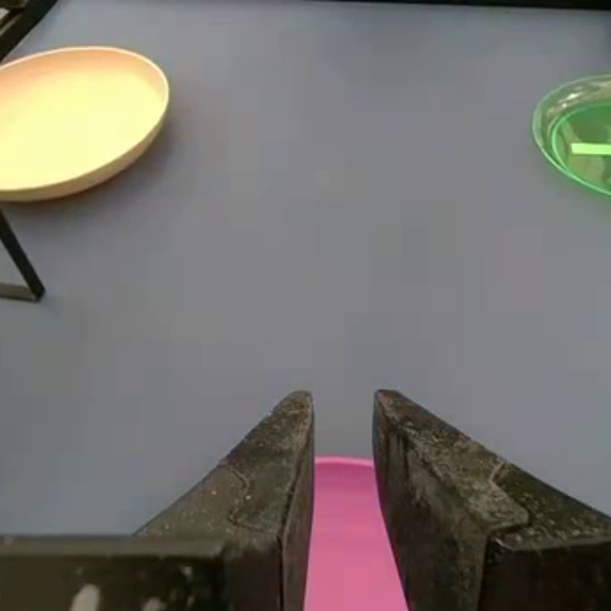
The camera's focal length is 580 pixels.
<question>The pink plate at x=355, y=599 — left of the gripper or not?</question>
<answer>no</answer>
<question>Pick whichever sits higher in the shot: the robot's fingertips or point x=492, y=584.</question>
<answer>the robot's fingertips</answer>
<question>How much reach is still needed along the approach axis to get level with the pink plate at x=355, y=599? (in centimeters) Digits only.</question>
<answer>10.4</answer>
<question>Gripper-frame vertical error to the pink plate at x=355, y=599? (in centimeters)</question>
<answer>14.9 down</answer>
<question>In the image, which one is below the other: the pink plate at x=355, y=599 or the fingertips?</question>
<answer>the pink plate at x=355, y=599</answer>
